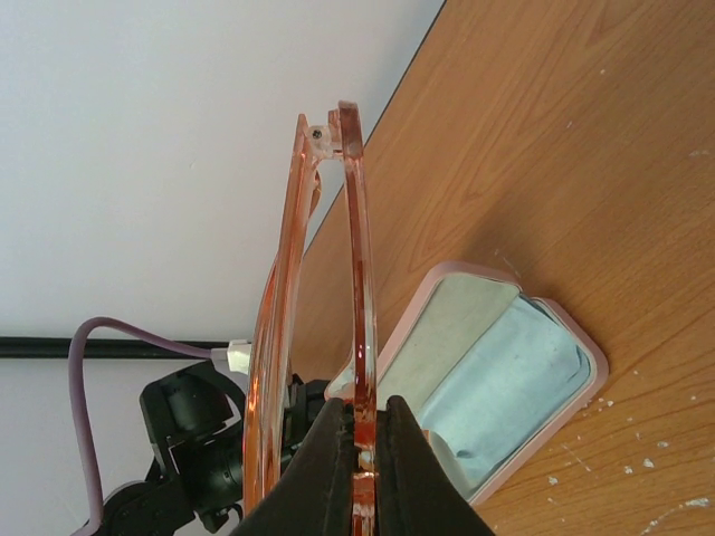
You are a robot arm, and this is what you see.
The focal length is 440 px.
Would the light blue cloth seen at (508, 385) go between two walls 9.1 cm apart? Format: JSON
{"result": true}
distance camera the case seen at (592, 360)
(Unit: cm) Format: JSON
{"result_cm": 24.9}
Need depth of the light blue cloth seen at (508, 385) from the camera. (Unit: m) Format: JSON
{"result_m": 0.301}
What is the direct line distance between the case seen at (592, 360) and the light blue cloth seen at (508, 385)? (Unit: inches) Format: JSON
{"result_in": 2.6}
